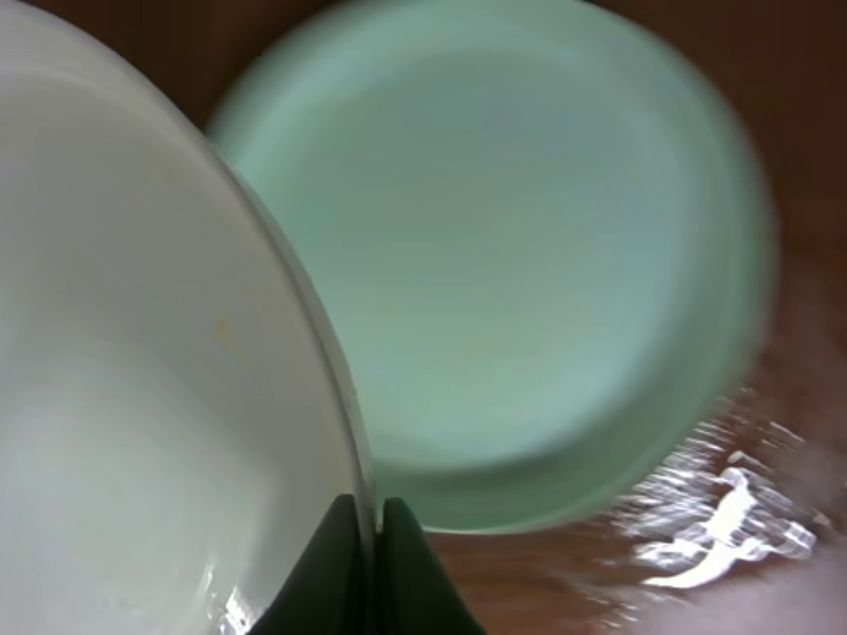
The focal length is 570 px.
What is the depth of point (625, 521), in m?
0.228
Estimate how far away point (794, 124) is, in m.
0.190
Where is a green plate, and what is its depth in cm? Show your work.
Location: (486, 150)
Opposite edges: (332, 324), (740, 132)
Size in the image = √((740 − 332)² + (324 − 132)²) = 451 px
Actual size ≈ 15.9 cm
Distance = focal length × actual size / size in the image = 570 × 15.9 / 451 = 20.1 cm
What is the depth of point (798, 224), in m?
0.196
